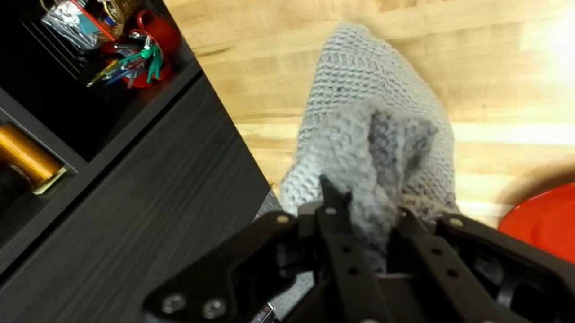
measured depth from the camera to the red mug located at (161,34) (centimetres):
71.2
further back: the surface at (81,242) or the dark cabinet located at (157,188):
dark cabinet located at (157,188)
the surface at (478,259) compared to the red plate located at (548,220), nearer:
surface at (478,259)
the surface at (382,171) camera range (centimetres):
13.4
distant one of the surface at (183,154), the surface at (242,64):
surface at (183,154)
